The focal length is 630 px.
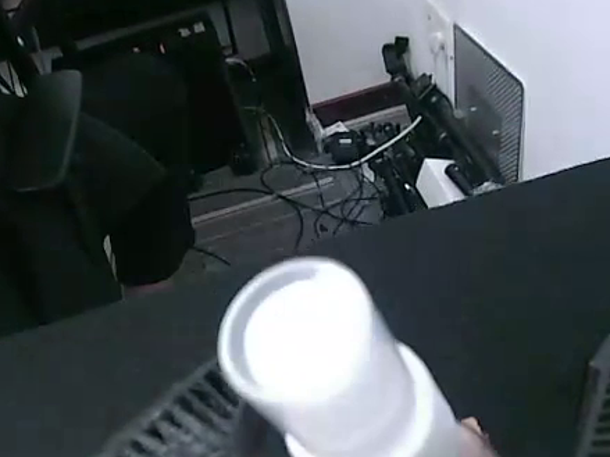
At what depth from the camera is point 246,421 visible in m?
0.106

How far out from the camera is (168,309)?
0.268m

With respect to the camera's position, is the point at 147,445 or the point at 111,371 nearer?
the point at 147,445

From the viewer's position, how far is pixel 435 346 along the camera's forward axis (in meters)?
0.229

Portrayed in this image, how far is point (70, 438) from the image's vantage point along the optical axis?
0.779ft

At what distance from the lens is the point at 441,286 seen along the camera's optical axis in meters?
0.246

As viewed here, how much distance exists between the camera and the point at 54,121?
0.670m

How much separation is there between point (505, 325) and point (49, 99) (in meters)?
0.621

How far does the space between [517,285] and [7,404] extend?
206mm

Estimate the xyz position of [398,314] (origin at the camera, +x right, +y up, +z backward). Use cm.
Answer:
(3.6, -3.4, -24.4)

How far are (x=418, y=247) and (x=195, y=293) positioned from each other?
9.7cm

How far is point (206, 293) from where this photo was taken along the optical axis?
26.9cm

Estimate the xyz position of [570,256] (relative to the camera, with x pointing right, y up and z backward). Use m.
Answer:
(0.104, -0.011, -0.241)

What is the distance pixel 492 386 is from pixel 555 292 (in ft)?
0.153

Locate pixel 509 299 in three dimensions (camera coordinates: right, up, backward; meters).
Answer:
(0.078, -0.027, -0.234)

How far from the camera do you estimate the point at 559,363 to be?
0.695 feet

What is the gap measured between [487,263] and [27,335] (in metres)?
0.199

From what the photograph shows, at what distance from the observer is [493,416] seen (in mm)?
205

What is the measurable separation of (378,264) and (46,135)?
19.71 inches
